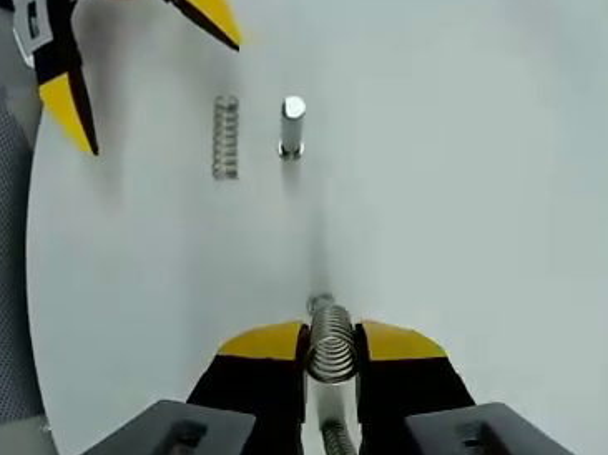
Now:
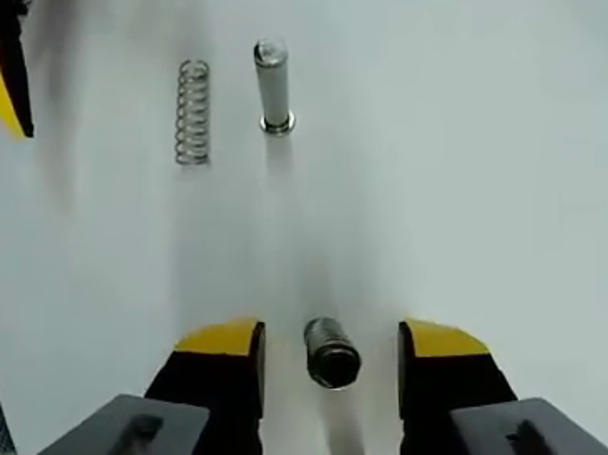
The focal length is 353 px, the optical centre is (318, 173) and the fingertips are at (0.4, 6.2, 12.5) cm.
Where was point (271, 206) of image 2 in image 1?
[285, 216]
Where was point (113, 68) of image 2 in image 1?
[157, 94]
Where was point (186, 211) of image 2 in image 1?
[219, 216]
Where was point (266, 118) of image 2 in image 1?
[283, 146]
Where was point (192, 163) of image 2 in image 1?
[224, 177]
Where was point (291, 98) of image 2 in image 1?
[303, 133]
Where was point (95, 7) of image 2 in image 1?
[137, 35]
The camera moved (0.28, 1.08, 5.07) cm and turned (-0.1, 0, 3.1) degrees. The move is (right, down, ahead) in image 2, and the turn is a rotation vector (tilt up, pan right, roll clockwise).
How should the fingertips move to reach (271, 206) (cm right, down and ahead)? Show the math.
Match in image 1: (285, 216)
Lens distortion: small
With the camera's turn undone = (285, 216) rotated by (0.1, 0, -3.1) degrees = (287, 217)
Shift in x = 287 - 271 = 16 px
Pixels from centre = 287 - 318 = -31 px
Depth = (focal length * move right - pixels from centre * move ahead) / shift = (353 * 0.28 - (-31) * 5.07) / 16 = (98.84 - (-157.17)) / 16 = 256.01 / 16 = 16.0 cm
Right of the camera = (x - centre x) * depth / focal length = (271 - 318) * 16.0 / 353 = -2.1 cm
Down from the camera = (y - centre y) * depth / focal length = (206 - 173) * 16.0 / 353 = 1.5 cm
Offset = (right, down, depth) - fingertips = (-2.1, 1.5, 16.0) - (0.4, 6.2, 12.5) = (-2.5, -4.7, 3.5) cm
Between the fingers? no
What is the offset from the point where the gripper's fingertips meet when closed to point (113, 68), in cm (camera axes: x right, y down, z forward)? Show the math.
Match in image 1: (157, 94)
Lens distortion: too large to triangulate
Depth by eye ~ 17.6 cm
Right of the camera ~ -12.0 cm
Down from the camera ~ -6.2 cm
Offset = (right, down, depth) - fingertips = (-12.0, -6.2, 17.6) - (0.4, 6.2, 12.5) = (-12.4, -12.4, 5.1) cm
Between the fingers? no
